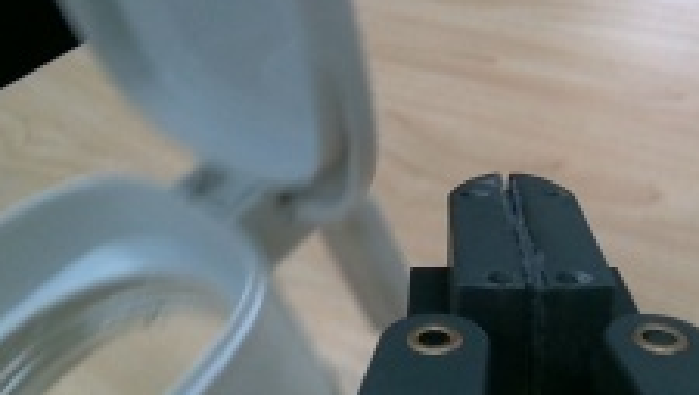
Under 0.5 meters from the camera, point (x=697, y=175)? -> Yep
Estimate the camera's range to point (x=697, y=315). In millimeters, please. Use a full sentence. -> Relative to the camera, point (x=697, y=315) sits at a depth of 195 millimeters.
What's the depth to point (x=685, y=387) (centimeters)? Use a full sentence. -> From the lens, point (x=685, y=387) is about 6 centimeters away.
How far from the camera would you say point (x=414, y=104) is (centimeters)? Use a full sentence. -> The camera sees point (x=414, y=104) at a depth of 33 centimeters.
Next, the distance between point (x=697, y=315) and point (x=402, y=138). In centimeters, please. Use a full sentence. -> distance from point (x=697, y=315) to point (x=402, y=138) is roughly 16 centimeters
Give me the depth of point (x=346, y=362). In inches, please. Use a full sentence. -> From the viewpoint of this photo, point (x=346, y=362) is 9 inches away.
